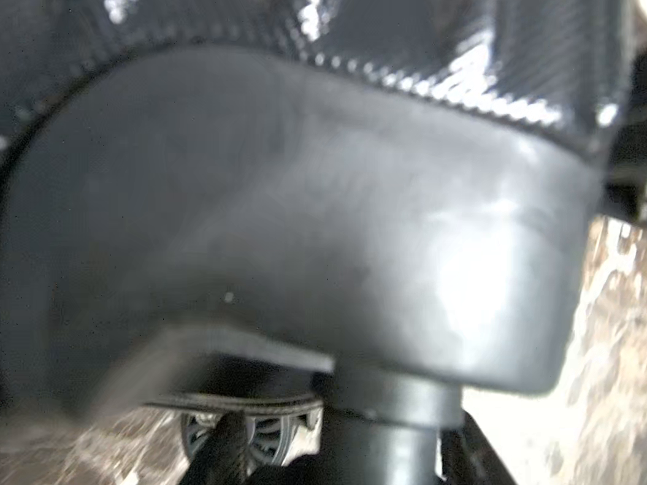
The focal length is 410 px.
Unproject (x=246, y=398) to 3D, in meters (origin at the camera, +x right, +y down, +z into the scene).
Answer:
(-0.017, 0.032, 0.098)

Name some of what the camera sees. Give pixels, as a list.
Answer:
- corner wheel (253, 437)

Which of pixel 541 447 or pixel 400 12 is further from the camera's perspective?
pixel 541 447

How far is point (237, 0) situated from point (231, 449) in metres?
0.07

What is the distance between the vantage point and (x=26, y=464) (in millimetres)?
228

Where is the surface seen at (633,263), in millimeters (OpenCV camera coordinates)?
(215, 13, 281)

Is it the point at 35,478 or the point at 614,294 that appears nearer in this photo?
the point at 35,478

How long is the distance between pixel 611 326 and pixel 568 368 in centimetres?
4.3

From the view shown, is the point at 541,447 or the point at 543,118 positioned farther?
the point at 541,447

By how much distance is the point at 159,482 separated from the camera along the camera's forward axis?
0.762ft

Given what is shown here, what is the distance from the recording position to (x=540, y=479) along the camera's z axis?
0.26 meters

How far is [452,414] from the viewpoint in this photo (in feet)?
0.21

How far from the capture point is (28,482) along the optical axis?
0.23 metres

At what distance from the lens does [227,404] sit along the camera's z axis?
0.320ft

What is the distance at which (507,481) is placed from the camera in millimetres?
75

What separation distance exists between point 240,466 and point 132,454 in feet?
0.58

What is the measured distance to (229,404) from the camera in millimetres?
98

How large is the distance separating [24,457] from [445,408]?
0.25 meters
